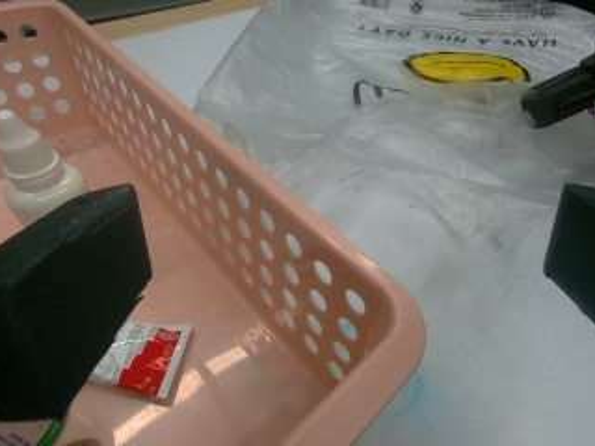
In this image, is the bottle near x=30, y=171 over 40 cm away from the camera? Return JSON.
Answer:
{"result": false}
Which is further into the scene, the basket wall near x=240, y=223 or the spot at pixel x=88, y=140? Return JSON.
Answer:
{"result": "spot at pixel x=88, y=140"}
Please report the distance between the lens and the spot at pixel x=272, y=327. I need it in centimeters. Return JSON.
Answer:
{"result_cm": 19.0}
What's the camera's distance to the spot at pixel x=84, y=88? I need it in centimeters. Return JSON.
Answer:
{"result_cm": 27.1}
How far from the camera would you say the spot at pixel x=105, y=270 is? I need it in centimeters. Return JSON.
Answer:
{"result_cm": 7.2}
